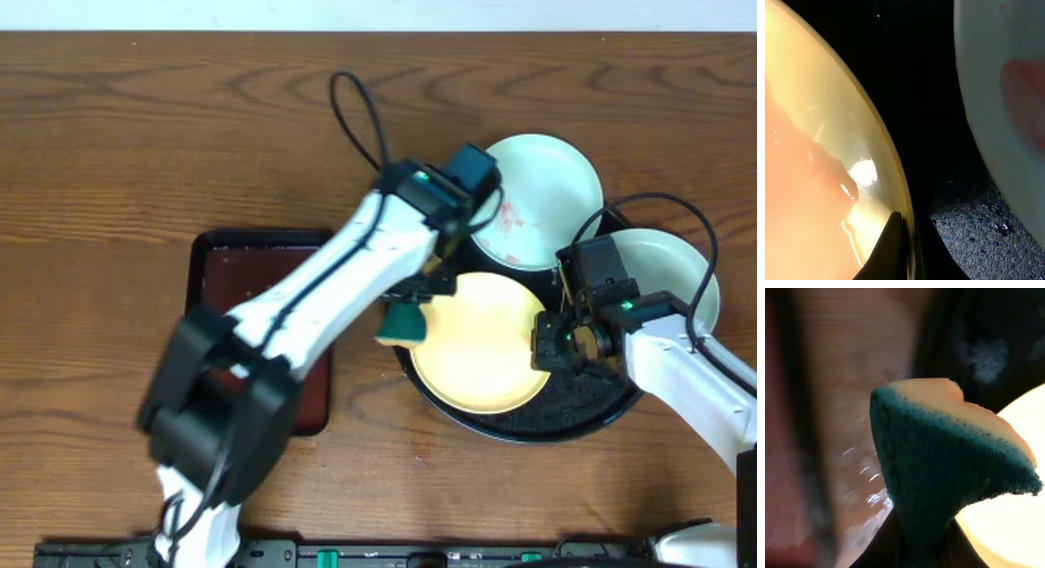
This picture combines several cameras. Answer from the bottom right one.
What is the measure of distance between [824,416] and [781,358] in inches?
1.85

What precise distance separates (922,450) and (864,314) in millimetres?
122

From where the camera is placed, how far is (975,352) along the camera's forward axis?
0.491 ft

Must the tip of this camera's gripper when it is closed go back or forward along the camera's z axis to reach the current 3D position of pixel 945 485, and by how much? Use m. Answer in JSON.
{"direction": "back", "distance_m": 0.029}

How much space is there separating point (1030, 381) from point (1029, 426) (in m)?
0.029

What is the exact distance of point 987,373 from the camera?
0.502 ft

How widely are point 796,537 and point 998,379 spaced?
0.721 ft

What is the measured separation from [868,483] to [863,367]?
3.59 inches

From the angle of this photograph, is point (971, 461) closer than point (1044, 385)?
Yes

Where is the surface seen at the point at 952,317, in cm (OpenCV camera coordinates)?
(2.7, -6.4, 14.5)

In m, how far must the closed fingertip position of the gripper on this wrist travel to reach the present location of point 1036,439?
0.107

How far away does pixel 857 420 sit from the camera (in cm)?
18.5

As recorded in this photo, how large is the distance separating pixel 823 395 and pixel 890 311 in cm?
7.3

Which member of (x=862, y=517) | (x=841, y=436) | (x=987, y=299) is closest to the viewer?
(x=987, y=299)

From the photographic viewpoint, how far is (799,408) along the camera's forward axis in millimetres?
187

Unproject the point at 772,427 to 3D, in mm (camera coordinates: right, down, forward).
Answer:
(-99, 0, 195)

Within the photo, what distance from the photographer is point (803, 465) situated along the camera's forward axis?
0.671ft

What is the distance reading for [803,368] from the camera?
0.574ft

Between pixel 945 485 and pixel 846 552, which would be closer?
pixel 945 485

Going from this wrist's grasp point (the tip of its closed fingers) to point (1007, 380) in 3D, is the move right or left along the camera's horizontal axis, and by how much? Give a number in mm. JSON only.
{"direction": "right", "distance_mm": 58}

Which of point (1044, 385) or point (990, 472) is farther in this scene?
point (1044, 385)

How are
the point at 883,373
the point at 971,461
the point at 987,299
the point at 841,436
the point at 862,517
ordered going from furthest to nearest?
the point at 862,517 → the point at 841,436 → the point at 883,373 → the point at 987,299 → the point at 971,461

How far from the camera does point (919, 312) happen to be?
15.2 centimetres

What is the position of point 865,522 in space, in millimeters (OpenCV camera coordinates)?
(-34, 82, 220)

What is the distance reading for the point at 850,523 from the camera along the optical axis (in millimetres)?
222

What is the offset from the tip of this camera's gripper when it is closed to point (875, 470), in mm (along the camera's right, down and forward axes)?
(-28, 0, 104)

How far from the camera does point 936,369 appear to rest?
0.159m
